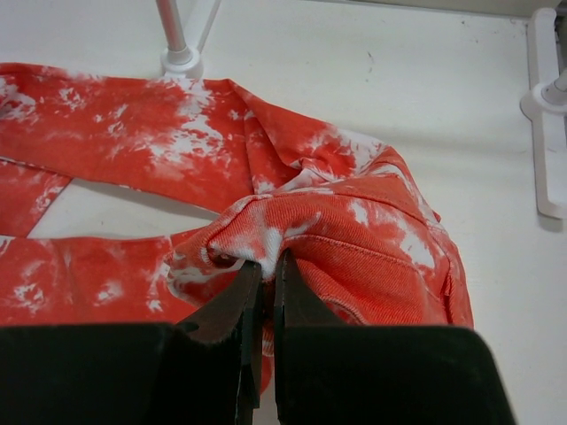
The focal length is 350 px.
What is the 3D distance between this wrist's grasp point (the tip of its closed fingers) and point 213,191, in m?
0.280

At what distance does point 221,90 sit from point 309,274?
0.395 meters

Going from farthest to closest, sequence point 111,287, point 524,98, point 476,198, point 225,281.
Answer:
point 524,98 > point 476,198 > point 111,287 > point 225,281

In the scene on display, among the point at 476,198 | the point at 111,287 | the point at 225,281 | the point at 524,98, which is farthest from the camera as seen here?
the point at 524,98

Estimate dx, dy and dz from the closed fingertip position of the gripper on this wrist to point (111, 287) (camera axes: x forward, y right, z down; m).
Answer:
(0.227, -0.183, 0.059)

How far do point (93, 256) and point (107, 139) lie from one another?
153 millimetres

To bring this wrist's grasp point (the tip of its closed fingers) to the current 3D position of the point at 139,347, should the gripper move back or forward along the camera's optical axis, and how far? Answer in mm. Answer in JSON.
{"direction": "back", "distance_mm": 117}

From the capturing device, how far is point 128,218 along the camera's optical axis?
417 millimetres

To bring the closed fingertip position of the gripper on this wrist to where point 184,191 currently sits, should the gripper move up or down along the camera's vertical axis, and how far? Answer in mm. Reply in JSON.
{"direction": "up", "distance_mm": 47}

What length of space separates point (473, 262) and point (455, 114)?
0.215m

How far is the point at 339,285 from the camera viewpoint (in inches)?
5.47

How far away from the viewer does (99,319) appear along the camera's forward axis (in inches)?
14.36

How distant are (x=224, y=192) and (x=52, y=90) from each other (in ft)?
1.000

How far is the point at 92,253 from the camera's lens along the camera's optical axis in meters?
0.391

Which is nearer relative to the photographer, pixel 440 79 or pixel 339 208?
pixel 339 208

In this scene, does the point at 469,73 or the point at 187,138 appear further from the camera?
the point at 469,73

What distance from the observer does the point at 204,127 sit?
0.453 metres

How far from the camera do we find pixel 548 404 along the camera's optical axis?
1.113ft

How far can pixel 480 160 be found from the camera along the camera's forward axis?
0.455 metres

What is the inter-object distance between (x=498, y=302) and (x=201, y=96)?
0.440m

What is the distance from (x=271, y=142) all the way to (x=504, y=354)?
1.111 ft

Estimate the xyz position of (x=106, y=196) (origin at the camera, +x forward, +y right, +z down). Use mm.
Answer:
(429, -220, -23)

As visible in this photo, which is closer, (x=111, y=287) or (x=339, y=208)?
(x=339, y=208)

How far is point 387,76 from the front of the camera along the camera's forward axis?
51.5cm

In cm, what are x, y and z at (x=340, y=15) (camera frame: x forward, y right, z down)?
(57.1, 9.1, -32.8)

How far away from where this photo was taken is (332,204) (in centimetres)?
14.3

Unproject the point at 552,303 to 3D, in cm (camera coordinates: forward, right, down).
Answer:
(38.0, 29.3, 9.7)
